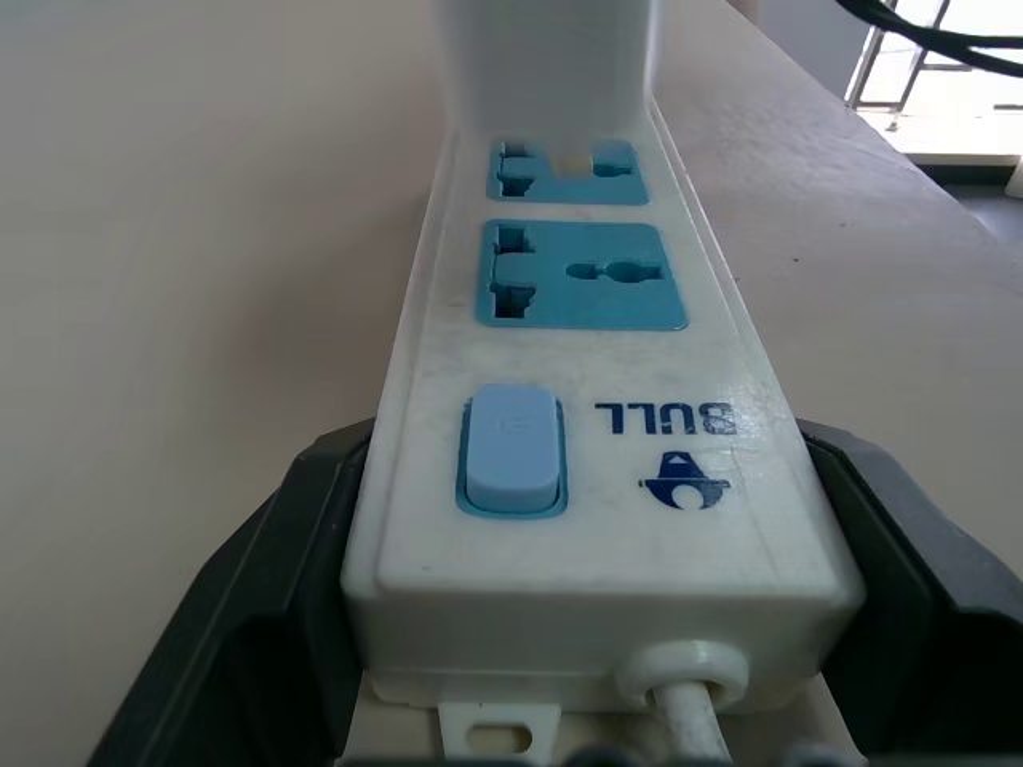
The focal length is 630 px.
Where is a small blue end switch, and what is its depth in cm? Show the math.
Location: (513, 443)
Edges: (464, 449), (561, 449)
Span in the image = 561 - 464 = 97 px
Actual span ≈ 1.1 cm
Depth = focal length · actual span / span in the image = 630 · 1.1 / 97 = 7.1 cm
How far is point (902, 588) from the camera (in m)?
0.062
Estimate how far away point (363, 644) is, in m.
0.071
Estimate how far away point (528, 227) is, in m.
0.117
